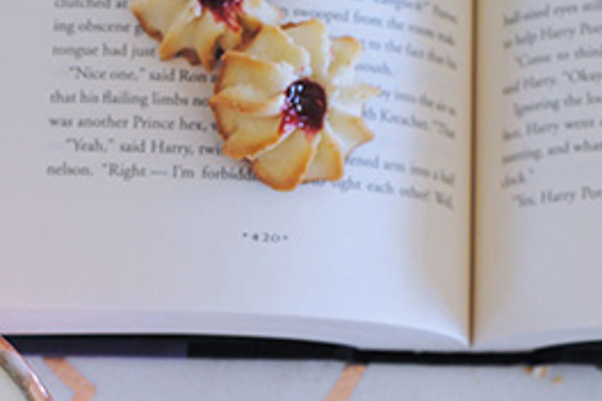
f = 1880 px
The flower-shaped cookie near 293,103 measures 4.2 cm across.
